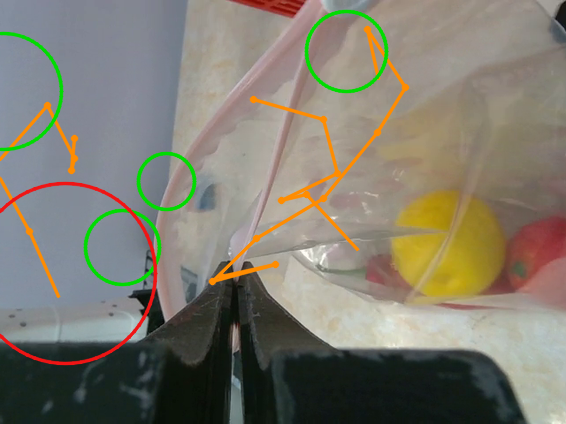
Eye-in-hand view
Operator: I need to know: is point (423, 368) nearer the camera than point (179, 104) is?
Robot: yes
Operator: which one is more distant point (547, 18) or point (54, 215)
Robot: It's point (54, 215).
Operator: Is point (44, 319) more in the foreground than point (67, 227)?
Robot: yes
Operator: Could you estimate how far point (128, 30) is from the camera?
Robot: Roughly 73.6 cm from the viewpoint.
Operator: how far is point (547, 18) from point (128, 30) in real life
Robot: Straight line: 70.4 cm.
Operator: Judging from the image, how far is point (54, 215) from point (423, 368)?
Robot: ~80.5 cm
